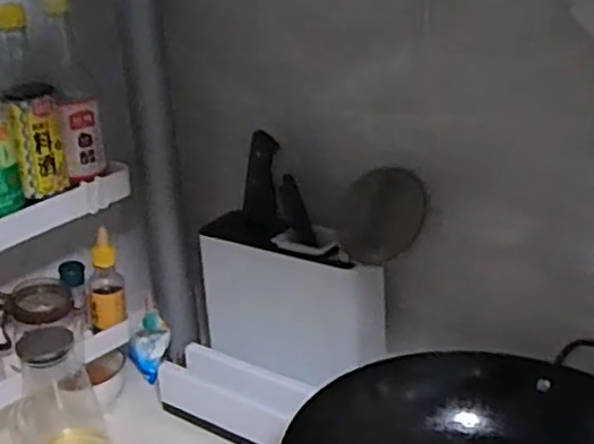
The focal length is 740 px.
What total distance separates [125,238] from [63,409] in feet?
1.023

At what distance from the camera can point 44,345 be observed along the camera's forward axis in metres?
0.811

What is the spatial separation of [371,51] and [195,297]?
0.410 m

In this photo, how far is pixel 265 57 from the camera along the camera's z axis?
3.270 feet

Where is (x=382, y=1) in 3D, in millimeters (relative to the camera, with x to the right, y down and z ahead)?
(101, -273, 972)

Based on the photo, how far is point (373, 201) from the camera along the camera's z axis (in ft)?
2.851

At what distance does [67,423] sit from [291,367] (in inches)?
11.81

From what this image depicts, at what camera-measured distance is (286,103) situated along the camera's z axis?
3.374 ft

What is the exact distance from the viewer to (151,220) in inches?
41.27

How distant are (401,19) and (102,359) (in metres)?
0.588

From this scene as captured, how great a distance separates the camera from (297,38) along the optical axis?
99.4cm

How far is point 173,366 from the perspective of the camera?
99.2 cm

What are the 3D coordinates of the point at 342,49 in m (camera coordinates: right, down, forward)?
(0.053, -0.224, 1.004)

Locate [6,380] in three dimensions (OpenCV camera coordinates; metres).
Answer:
(-0.341, 0.185, 0.811)

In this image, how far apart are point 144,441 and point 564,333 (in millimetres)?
522

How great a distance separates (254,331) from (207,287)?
0.298 ft

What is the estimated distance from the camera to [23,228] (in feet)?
2.606

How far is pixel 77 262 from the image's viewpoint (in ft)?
3.132
